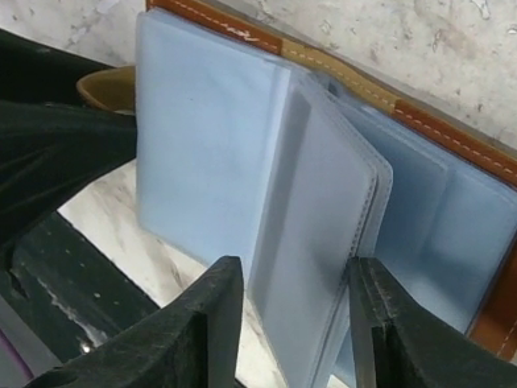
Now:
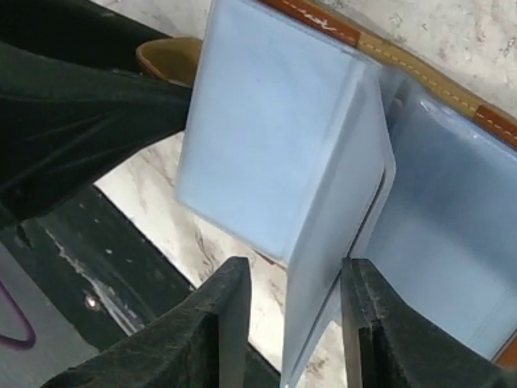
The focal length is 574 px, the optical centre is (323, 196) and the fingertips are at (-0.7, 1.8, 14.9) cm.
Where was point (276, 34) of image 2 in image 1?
[202, 51]
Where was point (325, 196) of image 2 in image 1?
[286, 207]
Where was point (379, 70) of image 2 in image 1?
[307, 76]
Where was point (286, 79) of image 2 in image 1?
[220, 95]
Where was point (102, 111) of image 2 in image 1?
[41, 145]
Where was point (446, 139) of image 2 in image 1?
[370, 139]
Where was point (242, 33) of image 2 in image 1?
[170, 54]
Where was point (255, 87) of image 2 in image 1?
[192, 107]
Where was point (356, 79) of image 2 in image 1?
[284, 87]
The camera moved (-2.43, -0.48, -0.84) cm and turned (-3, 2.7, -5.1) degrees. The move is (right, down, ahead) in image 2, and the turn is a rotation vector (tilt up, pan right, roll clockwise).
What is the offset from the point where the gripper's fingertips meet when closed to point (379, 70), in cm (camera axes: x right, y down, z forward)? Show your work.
Match in image 1: (307, 76)
Lens distortion: small
With the camera's turn undone = (307, 76) rotated by (3, -2.7, 5.1) degrees = (292, 42)
Shift in x = 292 - 379 = -87 px
Pixels from centre = 292 - 323 = -31 px
Depth = (focal length · move right - pixels from centre · move ahead) / shift = (574 · (-2.43) - (-31) · (-0.84)) / (-87) = (-1394.82 - 26.04) / (-87) = -1420.86 / (-87) = 16.3 cm
Right of the camera = (x - centre x) · depth / focal length = (379 - 323) · 16.3 / 574 = 1.6 cm
Down from the camera = (y - centre y) · depth / focal length = (70 - 196) · 16.3 / 574 = -3.6 cm
From the fingertips = (right, down, depth) - fingertips = (1.6, -3.6, 16.3) - (-0.7, 1.8, 14.9) = (2.3, -5.4, 1.4) cm
Between the fingers? no
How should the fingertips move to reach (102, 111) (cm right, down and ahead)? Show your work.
Match in image 1: (41, 145)
Lens distortion: small
With the camera's turn undone = (41, 145) rotated by (3, -2.7, 5.1) degrees = (12, 86)
Shift in x = 12 - 102 = -90 px
Pixels from centre = 12 - 323 = -311 px
Depth = (focal length · move right - pixels from centre · move ahead) / shift = (574 · (-2.43) - (-311) · (-0.84)) / (-90) = (-1394.82 - 261.24) / (-90) = -1656.06 / (-90) = 18.4 cm
Right of the camera = (x - centre x) · depth / focal length = (102 - 323) · 18.4 / 574 = -7.1 cm
Down from the camera = (y - centre y) · depth / focal length = (111 - 196) · 18.4 / 574 = -2.7 cm
From the fingertips = (right, down, depth) - fingertips = (-7.1, -2.7, 18.4) - (-0.7, 1.8, 14.9) = (-6.4, -4.5, 3.5) cm
Between the fingers? no
